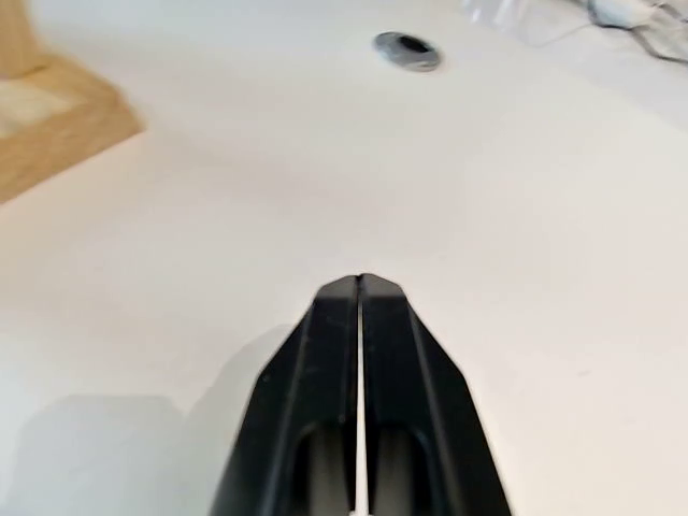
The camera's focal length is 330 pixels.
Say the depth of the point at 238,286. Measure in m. About 0.138 metres.
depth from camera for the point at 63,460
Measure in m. About 0.096 metres.
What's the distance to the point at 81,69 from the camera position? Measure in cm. About 16.5 centimetres.
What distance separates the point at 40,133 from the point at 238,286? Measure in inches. About 4.4 inches.
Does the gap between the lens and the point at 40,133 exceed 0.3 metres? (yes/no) No.
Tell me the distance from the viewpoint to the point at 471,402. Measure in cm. About 6.0 centimetres.
